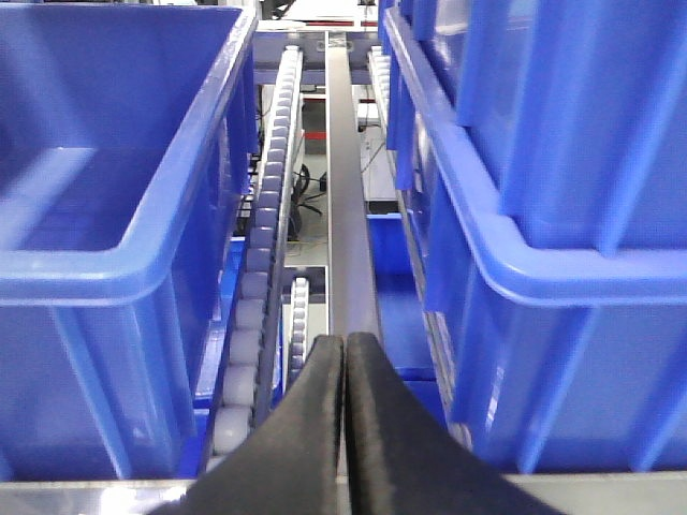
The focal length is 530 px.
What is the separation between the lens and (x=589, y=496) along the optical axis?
0.943 ft

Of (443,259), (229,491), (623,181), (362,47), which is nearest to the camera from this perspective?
(229,491)

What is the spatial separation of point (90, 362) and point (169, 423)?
68mm

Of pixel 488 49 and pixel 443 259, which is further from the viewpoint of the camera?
pixel 443 259

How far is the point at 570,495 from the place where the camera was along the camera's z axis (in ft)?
0.942

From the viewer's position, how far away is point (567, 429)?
273mm

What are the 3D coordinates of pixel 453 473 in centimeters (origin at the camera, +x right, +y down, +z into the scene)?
(1.4, 3.0, 6.7)

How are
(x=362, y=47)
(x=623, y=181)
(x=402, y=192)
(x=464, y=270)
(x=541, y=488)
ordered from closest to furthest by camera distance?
1. (x=623, y=181)
2. (x=541, y=488)
3. (x=464, y=270)
4. (x=402, y=192)
5. (x=362, y=47)

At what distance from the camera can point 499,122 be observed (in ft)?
0.890

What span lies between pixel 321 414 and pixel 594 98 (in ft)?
0.508

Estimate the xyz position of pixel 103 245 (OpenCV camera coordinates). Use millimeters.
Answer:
(-224, 5, 500)

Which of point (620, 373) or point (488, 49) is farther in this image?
point (488, 49)

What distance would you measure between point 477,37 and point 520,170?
112mm

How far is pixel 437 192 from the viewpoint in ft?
1.173

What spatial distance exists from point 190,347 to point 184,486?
0.257ft

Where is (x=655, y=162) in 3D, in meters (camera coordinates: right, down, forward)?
(0.111, -0.028, 0.191)

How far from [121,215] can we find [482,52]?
0.398 m

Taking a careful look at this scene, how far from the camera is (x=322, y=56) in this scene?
1086 millimetres

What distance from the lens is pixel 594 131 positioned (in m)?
0.190

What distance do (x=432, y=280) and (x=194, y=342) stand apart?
0.579 feet

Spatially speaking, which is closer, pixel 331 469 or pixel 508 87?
pixel 331 469

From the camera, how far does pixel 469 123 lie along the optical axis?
1.063 ft

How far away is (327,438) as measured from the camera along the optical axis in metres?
0.077
